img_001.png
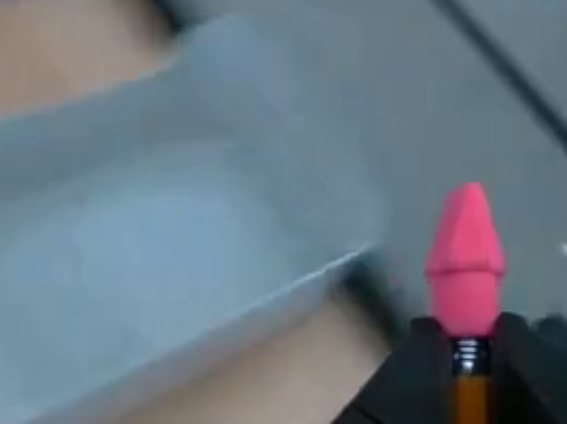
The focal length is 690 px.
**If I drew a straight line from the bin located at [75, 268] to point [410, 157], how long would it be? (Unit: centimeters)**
129.0

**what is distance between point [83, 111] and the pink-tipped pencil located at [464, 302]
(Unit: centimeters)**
27.6

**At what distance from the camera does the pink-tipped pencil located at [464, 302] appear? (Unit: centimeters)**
9.5

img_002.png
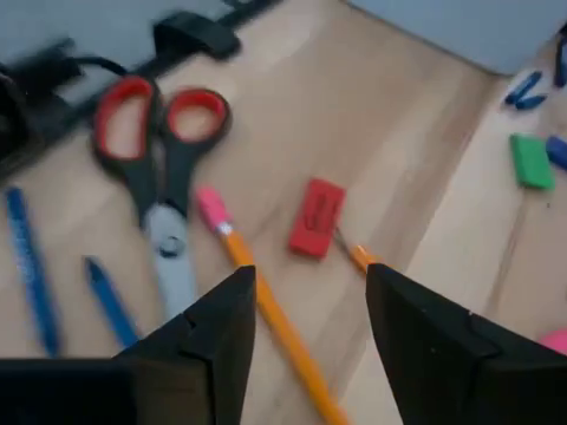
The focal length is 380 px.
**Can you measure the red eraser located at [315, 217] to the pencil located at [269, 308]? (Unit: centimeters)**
5.4

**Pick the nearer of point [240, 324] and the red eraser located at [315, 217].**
point [240, 324]

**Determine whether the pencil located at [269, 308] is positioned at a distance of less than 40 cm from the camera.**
yes

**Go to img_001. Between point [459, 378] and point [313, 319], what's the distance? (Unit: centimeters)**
26.6

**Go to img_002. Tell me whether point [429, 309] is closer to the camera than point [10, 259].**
yes

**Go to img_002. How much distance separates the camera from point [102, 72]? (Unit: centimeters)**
22.9

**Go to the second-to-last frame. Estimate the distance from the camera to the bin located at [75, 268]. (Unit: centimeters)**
34.5

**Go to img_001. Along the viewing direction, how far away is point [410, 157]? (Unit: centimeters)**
156.3

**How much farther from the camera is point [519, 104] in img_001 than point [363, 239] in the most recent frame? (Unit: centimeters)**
150.6

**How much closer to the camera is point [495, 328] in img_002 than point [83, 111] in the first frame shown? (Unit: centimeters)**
27.1

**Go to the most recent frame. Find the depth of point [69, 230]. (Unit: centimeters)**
17.3

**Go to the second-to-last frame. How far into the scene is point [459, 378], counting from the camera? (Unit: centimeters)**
9.0

